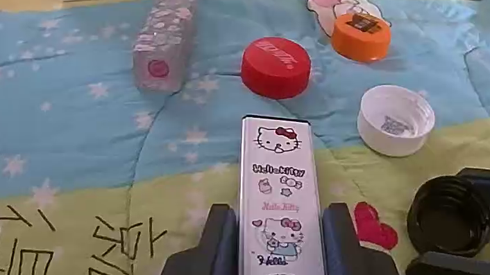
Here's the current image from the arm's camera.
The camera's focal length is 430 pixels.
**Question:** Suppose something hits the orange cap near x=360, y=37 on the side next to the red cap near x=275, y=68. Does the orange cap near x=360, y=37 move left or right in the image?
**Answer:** right

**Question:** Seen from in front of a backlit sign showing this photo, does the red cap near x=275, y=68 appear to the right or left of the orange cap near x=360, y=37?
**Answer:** left

